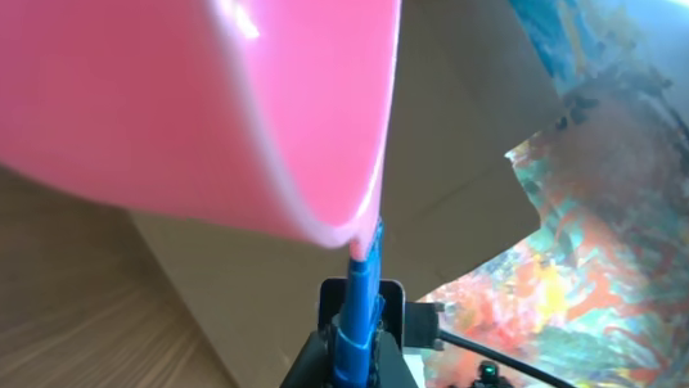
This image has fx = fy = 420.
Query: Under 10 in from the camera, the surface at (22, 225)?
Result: no
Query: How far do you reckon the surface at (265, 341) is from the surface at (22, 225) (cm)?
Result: 48.0 cm
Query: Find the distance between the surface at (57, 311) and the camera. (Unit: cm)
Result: 52.0 cm
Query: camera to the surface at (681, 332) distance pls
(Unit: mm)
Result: 2694 mm
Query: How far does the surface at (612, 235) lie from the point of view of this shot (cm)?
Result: 270.7 cm
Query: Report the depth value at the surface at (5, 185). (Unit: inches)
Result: 22.0 in
